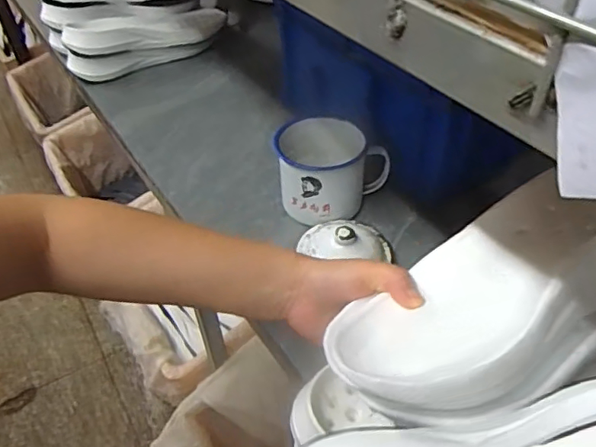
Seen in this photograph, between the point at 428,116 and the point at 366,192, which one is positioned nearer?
the point at 428,116

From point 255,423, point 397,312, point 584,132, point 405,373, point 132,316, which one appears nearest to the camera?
point 584,132

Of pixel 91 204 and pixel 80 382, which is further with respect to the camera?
pixel 80 382

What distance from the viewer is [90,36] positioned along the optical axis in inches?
34.76

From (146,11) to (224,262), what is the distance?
75.2 cm

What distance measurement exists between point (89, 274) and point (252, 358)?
0.58 metres

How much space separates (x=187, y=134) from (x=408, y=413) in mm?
568

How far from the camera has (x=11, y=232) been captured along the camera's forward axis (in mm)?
379

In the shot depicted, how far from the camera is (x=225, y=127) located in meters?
0.81

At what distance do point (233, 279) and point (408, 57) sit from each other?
0.863 ft

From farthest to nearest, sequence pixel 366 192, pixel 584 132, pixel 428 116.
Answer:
1. pixel 366 192
2. pixel 428 116
3. pixel 584 132

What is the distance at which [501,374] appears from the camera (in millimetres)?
318

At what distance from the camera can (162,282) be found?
420 millimetres

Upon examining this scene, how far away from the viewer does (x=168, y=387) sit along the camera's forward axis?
1.05 m

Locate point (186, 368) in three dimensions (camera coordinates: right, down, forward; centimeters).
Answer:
(-21.1, 27.4, 103.5)

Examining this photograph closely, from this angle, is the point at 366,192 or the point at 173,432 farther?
the point at 173,432

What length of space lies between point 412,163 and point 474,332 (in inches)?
13.46

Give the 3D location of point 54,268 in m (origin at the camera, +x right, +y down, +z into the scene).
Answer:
(-0.177, 0.033, 0.397)

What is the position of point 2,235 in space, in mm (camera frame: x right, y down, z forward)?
(-204, 8, 377)

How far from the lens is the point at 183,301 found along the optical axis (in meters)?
0.43

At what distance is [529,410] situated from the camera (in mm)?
336

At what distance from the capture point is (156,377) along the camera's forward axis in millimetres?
1041

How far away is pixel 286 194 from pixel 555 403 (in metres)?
0.38
